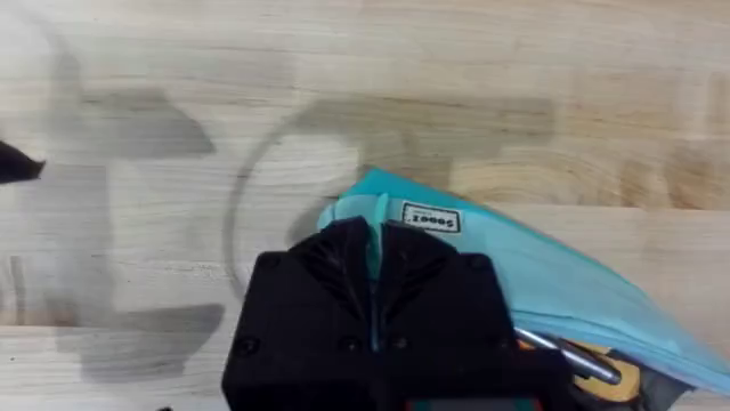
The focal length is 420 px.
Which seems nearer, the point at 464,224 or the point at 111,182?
the point at 464,224

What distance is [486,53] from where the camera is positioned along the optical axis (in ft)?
0.882

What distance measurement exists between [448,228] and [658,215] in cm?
16.9

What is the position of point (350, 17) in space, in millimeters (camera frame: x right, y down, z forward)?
(-12, -115, 264)

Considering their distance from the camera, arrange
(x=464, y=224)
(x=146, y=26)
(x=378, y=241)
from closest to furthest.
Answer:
(x=378, y=241) < (x=464, y=224) < (x=146, y=26)

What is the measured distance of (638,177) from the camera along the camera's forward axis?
0.912ft

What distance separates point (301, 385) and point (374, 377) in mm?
19

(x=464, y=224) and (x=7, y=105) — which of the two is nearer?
(x=464, y=224)

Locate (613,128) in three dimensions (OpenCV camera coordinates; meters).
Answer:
(0.160, -0.047, 0.275)

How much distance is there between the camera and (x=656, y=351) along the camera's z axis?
193 mm

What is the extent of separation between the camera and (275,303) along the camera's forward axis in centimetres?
14.2

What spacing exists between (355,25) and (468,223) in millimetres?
145

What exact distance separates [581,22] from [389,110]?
13.7 centimetres

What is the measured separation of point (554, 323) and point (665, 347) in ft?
0.177

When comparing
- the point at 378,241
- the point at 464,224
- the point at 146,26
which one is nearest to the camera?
the point at 378,241

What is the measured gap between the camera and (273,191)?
27.0 cm

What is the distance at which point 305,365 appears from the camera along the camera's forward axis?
4.42 inches

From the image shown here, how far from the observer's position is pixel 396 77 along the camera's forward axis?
0.268 metres

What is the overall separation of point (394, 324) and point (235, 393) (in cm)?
4.9

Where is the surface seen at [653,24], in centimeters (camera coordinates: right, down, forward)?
(18.4, -11.4, 27.1)

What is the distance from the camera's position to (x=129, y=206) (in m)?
0.267

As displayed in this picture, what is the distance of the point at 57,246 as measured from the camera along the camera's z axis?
26.7 cm

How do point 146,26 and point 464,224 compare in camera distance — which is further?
point 146,26
